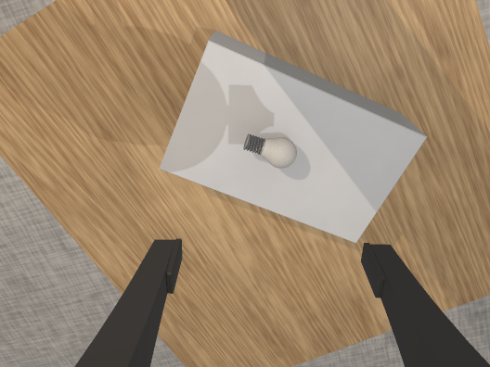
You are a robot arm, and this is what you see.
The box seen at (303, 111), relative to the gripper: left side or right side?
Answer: Right.
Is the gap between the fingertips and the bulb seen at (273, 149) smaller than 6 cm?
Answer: No.
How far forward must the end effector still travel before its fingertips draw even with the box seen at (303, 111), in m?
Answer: 0.139 m.
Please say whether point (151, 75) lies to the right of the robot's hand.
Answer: No.
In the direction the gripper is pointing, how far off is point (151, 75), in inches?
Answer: 7.5 in.
